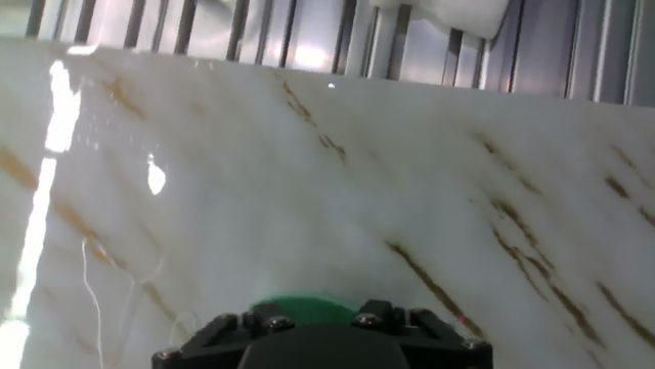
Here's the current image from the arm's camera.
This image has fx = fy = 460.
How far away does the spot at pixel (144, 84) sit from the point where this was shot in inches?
13.6 in
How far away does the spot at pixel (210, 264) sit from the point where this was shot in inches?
13.0 in
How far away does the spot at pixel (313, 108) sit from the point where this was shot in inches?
13.2 in
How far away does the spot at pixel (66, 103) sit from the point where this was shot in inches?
13.8 in
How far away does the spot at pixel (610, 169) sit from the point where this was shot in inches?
12.5 in
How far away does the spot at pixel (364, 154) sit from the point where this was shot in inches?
13.0 in
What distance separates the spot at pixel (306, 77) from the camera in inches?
13.3 in
